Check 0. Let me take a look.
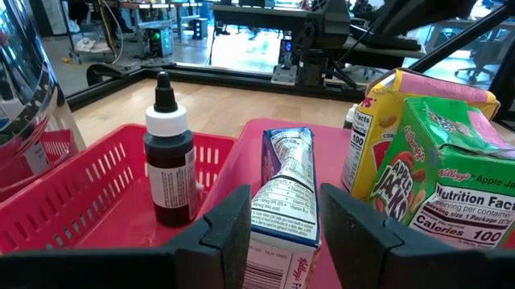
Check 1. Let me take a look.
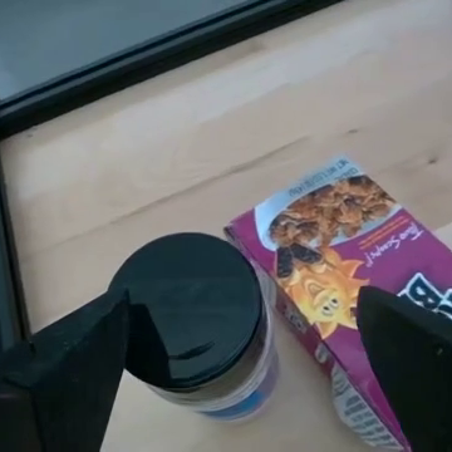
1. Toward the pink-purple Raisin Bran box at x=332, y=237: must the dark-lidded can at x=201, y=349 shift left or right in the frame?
right
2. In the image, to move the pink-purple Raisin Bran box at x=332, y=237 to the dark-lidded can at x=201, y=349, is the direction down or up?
down
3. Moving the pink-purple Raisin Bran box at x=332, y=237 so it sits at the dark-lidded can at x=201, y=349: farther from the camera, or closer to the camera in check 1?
closer
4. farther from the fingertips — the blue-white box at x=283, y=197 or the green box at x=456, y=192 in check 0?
the green box
